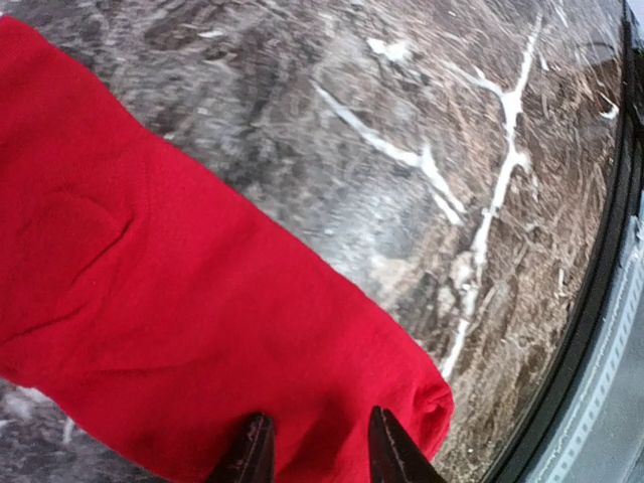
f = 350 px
(1) The red sock at x=201, y=303: less than 10 cm from camera? Yes or no?
Solution: yes
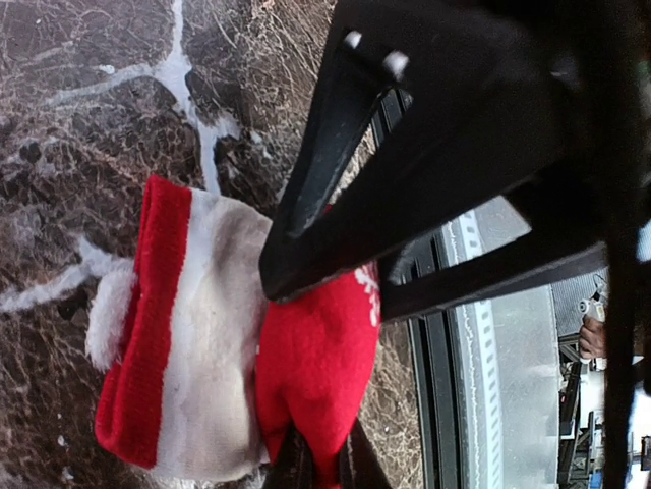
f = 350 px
(2) The white-and-red cuff at x=194, y=357: less than 4 cm from camera? Yes or no?
Solution: no
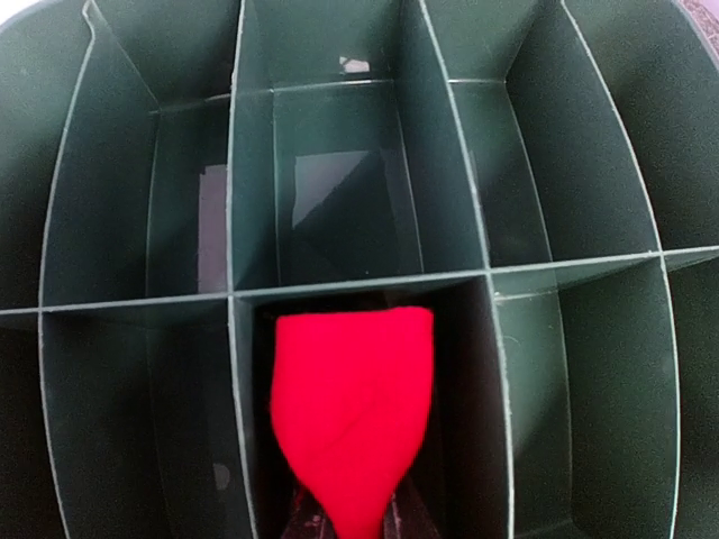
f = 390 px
(3) The plain red sock at x=355, y=410: less than 4 cm from camera? Yes or no?
Solution: no
